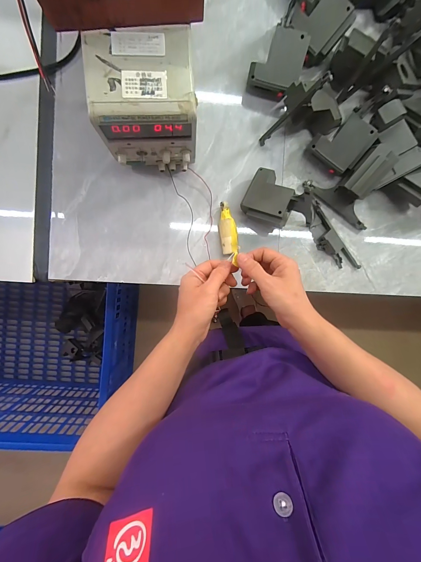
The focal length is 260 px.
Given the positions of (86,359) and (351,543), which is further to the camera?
(86,359)

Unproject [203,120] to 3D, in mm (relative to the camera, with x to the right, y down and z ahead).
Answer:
(-13, -284, 454)

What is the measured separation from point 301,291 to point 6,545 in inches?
13.63

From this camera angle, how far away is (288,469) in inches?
6.71

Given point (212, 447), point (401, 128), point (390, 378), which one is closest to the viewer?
point (212, 447)

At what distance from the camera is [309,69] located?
0.47 metres

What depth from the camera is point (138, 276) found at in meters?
0.45

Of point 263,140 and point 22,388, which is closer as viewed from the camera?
point 263,140

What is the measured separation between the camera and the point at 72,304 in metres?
1.19

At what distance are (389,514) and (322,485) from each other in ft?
0.11

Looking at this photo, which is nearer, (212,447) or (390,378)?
(212,447)

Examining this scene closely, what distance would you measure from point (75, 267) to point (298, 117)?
450 mm

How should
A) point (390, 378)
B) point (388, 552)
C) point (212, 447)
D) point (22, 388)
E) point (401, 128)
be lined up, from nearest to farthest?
point (388, 552) < point (212, 447) < point (390, 378) < point (401, 128) < point (22, 388)

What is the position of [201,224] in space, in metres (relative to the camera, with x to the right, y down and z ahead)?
(-0.016, -0.099, 0.455)

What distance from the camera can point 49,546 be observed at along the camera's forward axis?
19.0cm

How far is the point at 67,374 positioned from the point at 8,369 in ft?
0.93

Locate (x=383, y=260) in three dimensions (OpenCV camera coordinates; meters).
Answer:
(0.322, -0.038, 0.478)

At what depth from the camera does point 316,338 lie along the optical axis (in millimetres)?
297

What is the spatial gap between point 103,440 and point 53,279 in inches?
11.57

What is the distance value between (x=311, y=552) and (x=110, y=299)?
78.1 cm

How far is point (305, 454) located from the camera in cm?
17.9

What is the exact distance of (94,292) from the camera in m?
1.12

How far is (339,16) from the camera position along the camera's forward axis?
16.06 inches
